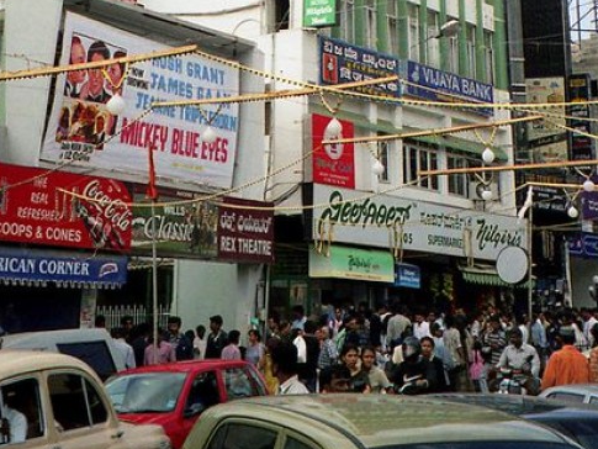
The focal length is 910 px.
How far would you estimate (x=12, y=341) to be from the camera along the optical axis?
1090 centimetres

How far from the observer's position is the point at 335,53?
26.4 m

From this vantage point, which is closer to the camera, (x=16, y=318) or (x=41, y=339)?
(x=41, y=339)

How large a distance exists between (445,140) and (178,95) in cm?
1153

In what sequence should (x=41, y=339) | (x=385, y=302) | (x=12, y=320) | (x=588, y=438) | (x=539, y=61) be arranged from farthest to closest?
(x=539, y=61) → (x=385, y=302) → (x=12, y=320) → (x=41, y=339) → (x=588, y=438)

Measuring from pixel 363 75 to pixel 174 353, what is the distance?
13362 mm

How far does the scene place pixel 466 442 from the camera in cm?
382

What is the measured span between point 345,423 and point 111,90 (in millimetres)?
17298

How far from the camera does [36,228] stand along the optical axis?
59.6ft

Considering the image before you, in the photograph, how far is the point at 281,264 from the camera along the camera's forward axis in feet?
87.0

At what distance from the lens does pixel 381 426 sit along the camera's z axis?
12.8 feet

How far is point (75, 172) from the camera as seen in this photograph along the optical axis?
19846 mm

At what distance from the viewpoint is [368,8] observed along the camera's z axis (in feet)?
94.2

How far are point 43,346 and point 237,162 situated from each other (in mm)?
13003

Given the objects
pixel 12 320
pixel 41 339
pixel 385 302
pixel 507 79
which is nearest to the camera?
pixel 41 339

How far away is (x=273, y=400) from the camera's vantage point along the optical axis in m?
4.80

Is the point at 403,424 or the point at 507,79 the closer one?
the point at 403,424

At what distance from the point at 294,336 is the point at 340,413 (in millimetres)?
10238

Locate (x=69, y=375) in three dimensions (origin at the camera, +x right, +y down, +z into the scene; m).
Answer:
(-1.73, 1.14, 7.00)

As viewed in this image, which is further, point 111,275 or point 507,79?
point 507,79

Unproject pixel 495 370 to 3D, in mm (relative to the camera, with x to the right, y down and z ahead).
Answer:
(2832, 2112, 13118)

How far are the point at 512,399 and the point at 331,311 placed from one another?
1732cm

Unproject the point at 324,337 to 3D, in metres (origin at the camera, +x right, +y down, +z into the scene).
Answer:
(0.40, 1.76, 14.26)
